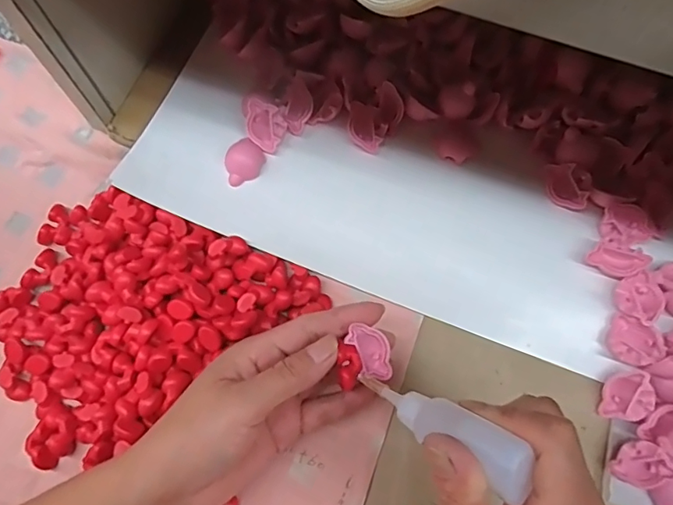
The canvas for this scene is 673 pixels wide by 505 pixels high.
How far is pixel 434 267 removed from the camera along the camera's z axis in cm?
36.8

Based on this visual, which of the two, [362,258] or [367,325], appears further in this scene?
[362,258]

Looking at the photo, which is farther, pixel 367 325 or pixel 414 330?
pixel 414 330

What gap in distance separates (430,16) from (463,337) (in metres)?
0.239

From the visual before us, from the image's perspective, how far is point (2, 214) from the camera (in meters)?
0.373

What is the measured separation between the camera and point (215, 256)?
13.28 inches

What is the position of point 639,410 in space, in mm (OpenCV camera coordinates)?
(195, 102, 326)

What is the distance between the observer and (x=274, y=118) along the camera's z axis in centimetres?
36.7

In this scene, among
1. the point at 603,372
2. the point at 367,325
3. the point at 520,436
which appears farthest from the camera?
the point at 603,372

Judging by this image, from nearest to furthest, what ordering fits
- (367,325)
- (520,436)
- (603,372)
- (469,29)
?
(520,436), (367,325), (603,372), (469,29)

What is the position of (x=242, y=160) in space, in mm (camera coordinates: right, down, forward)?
(-69, -67, 366)

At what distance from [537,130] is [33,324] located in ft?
1.232

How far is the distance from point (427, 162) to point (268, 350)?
0.617 ft

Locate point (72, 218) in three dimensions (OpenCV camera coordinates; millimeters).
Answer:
(-192, -24, 362)

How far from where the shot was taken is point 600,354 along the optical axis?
1.127 ft

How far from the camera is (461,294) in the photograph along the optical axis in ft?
1.187

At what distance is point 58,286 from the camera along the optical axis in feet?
1.125

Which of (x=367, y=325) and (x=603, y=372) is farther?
(x=603, y=372)

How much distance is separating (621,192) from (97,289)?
0.368 meters

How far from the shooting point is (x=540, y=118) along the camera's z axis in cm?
36.2

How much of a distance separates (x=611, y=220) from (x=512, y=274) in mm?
75

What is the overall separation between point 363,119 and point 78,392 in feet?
0.888

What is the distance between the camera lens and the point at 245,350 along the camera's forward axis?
0.905 ft
